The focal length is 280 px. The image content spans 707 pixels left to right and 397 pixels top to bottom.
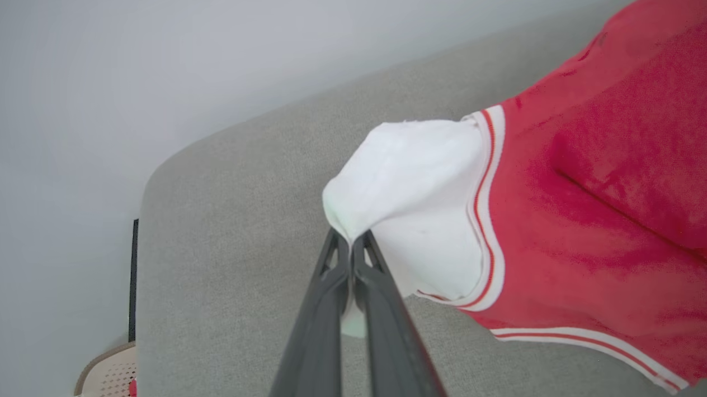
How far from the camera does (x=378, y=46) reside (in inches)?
18.72

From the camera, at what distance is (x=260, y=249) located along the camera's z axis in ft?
1.042

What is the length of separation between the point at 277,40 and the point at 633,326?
0.545 metres

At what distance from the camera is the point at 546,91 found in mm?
254

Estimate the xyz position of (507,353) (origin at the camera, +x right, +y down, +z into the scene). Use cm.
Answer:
(12.8, 13.0, 23.0)

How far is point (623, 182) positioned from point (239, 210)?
40.4 centimetres

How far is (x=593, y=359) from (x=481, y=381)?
0.301ft

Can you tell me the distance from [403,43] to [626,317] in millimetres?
477

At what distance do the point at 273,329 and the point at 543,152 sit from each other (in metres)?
0.312

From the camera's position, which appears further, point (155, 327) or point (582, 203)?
point (155, 327)

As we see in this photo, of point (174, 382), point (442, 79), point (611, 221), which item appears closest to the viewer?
point (611, 221)

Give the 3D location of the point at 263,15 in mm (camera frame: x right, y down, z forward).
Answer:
(-136, -276, 398)

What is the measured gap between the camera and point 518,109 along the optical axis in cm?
25.2

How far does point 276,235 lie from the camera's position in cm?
32.0

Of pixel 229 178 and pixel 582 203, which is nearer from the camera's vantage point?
pixel 582 203

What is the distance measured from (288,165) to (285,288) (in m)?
0.155

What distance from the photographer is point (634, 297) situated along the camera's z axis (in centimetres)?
20.1

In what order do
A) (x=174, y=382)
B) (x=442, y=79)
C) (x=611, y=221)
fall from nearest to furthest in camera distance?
1. (x=611, y=221)
2. (x=174, y=382)
3. (x=442, y=79)

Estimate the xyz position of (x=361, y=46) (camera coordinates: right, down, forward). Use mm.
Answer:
(13, -268, 470)

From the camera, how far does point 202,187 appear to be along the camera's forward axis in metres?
0.388

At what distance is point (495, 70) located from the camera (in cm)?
34.4

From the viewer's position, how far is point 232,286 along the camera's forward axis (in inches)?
12.16

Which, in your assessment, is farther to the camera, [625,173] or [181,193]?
[181,193]
